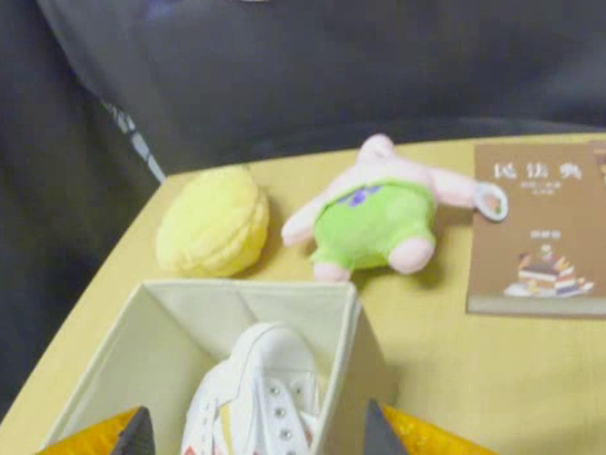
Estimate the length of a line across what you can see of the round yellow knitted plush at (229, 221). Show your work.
True size: about 15.2 cm
Edges: (159, 221), (270, 221)
Apparent size = 270 - 159 = 111 px
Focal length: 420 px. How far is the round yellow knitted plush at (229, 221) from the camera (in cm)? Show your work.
Depth = focal length * true size / apparent size = 420 * 15.2 / 111 = 57.5 cm
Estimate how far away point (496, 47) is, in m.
0.541
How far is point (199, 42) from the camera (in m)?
0.725
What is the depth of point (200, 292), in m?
0.327
